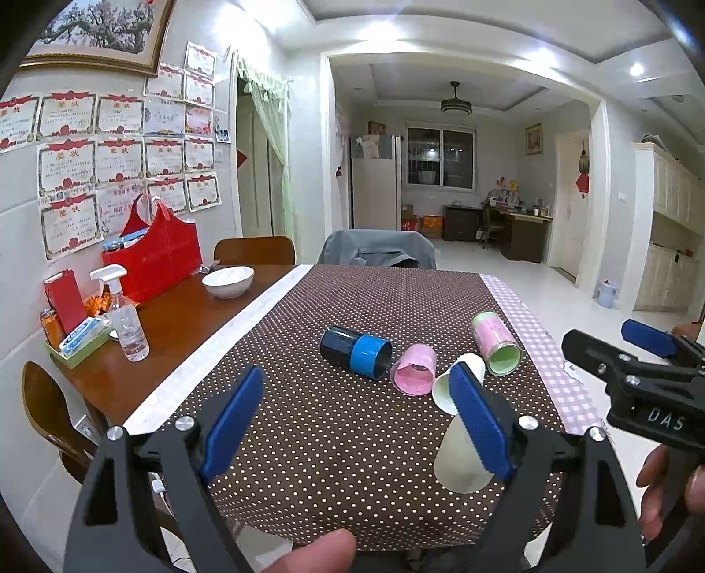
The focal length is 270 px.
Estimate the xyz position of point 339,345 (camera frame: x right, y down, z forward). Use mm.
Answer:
(-25, 82, 438)

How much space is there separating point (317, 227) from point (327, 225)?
10.1 centimetres

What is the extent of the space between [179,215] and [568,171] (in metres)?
4.514

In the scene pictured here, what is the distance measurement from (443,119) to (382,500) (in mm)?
5491

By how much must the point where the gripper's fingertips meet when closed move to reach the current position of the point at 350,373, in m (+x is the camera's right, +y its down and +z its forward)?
(-0.008, 0.100, 0.322)

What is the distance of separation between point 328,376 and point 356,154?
12.639ft

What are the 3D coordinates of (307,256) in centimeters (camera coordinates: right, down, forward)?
(-47.7, -38.9, 269.9)

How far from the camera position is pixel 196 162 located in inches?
45.20

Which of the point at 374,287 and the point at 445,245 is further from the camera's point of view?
the point at 445,245

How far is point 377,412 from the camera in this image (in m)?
0.369

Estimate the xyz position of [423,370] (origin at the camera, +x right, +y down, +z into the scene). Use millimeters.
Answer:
(104, 114, 390)

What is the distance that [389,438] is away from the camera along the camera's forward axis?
32.3cm

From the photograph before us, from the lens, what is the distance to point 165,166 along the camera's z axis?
36.86 inches

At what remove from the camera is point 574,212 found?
2.801m

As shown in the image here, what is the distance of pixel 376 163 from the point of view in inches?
142.40

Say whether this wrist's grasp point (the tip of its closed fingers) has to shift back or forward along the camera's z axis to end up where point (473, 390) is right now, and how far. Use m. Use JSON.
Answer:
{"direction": "back", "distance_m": 0.038}

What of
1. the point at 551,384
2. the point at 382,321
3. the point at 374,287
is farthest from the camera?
the point at 374,287

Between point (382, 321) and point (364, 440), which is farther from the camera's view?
point (382, 321)

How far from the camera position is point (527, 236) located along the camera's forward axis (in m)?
3.378

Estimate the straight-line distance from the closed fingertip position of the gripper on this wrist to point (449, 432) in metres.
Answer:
0.192

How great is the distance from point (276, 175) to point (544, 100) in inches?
151.00

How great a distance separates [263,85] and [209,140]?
2.708 feet

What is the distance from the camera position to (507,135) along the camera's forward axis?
3.943 meters

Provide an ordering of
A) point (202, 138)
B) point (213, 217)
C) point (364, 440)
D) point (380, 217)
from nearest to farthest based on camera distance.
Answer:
point (364, 440) → point (202, 138) → point (213, 217) → point (380, 217)

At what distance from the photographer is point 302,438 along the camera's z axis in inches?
12.65

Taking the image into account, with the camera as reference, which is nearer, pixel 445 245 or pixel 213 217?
pixel 213 217

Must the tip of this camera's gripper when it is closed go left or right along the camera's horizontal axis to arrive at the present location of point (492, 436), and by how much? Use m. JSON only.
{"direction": "right", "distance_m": 0.046}
